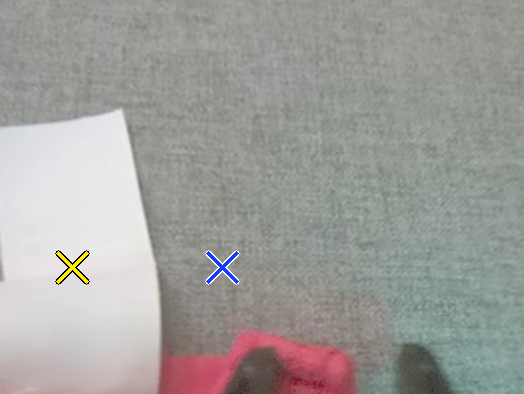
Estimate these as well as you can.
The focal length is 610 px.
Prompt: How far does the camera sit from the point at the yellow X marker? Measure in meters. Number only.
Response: 0.109

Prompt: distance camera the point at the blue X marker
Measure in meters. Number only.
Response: 0.112

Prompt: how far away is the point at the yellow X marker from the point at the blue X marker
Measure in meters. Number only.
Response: 0.026

